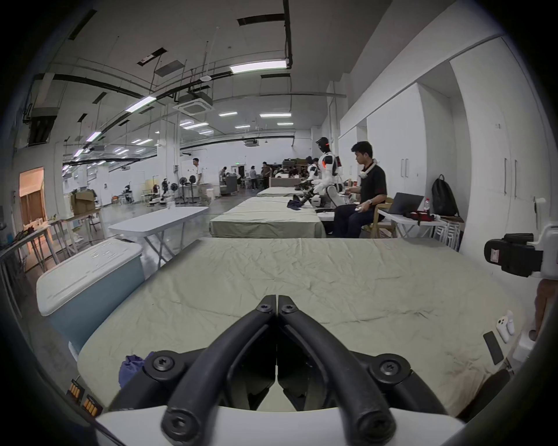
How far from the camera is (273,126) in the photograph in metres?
6.888

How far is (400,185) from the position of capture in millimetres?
1965

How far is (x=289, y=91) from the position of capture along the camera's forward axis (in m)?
5.171

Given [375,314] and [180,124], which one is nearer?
[375,314]

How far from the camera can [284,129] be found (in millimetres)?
6987

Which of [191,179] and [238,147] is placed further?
[238,147]

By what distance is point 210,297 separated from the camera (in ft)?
1.822

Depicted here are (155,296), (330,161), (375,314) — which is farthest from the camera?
(330,161)

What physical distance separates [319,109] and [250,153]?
385.4cm

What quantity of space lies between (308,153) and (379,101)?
5.102m

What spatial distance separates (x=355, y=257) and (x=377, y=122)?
9.710ft

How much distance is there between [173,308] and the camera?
464 millimetres

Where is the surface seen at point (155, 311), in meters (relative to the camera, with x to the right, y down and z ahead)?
(-0.444, 0.314, 0.431)

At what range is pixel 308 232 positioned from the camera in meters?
1.553

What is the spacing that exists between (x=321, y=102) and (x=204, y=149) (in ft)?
19.146

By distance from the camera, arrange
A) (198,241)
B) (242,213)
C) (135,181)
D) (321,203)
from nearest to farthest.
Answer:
1. (198,241)
2. (242,213)
3. (321,203)
4. (135,181)

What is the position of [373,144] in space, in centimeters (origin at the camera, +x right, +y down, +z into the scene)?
(186.6, -159.1, 270.2)

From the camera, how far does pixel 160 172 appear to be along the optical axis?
6112 mm

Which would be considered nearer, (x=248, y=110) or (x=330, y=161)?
(x=330, y=161)

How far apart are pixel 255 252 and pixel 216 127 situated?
26.190 feet

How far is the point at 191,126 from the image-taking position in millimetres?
5793

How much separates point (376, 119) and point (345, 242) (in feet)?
9.406

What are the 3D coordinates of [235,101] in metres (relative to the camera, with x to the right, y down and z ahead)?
(-1.801, -5.073, 5.467)
